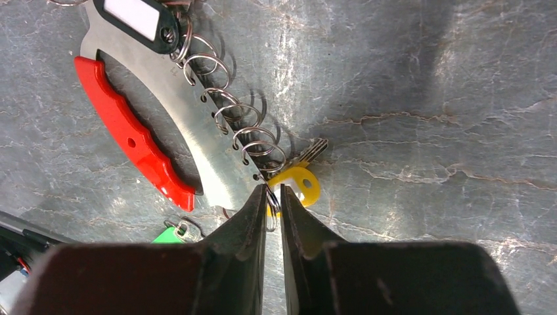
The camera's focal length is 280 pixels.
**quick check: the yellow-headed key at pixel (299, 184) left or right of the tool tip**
right

